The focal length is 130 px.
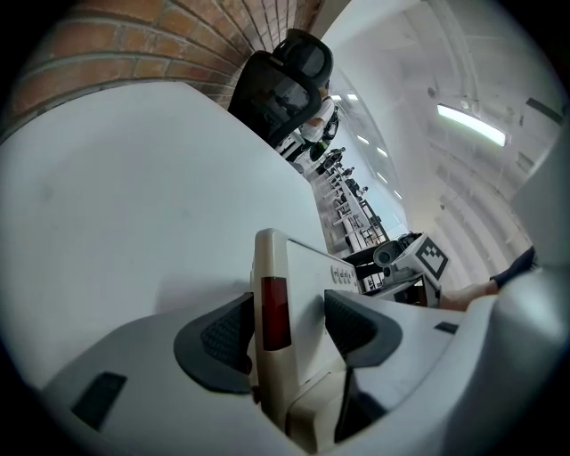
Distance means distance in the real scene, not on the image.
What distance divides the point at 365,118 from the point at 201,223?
403.7 centimetres

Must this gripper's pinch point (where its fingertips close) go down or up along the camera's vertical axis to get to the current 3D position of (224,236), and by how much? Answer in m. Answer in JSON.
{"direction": "up", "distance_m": 0.042}

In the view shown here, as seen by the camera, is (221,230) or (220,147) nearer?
(221,230)

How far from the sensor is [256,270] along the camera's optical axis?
0.076 m

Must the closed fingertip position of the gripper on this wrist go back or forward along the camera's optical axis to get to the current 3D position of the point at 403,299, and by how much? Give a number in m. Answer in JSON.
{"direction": "forward", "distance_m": 0.023}

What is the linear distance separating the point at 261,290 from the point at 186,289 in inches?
2.99

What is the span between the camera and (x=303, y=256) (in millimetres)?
95

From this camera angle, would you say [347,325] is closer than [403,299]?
Yes

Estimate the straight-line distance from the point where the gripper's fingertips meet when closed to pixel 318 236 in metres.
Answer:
0.250

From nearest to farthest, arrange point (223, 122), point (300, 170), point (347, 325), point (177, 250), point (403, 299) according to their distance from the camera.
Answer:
point (347, 325), point (177, 250), point (403, 299), point (223, 122), point (300, 170)

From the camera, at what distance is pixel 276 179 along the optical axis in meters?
0.329

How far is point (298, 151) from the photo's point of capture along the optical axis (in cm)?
161.3

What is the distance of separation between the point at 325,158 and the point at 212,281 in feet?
17.949

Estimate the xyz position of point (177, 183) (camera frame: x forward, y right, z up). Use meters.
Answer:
(0.129, -0.126, 0.050)

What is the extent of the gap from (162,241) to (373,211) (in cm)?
448.7

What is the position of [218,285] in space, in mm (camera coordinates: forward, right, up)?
(116, -65, -56)

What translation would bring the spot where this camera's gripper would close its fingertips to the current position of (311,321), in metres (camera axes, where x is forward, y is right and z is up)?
(-0.031, 0.009, -0.011)

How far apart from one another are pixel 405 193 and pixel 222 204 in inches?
197.60

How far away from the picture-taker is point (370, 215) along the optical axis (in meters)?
3.737

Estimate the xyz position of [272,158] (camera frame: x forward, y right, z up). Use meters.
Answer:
(0.384, -0.040, 0.206)

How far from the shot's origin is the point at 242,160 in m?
0.256

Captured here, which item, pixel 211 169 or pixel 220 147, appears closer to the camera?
pixel 211 169

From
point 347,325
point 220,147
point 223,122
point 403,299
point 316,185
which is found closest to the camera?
point 347,325

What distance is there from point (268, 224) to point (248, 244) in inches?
2.38

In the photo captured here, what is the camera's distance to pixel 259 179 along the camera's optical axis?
0.268 meters

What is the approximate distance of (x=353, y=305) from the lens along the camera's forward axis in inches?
2.43

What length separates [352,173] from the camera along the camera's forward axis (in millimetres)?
4420
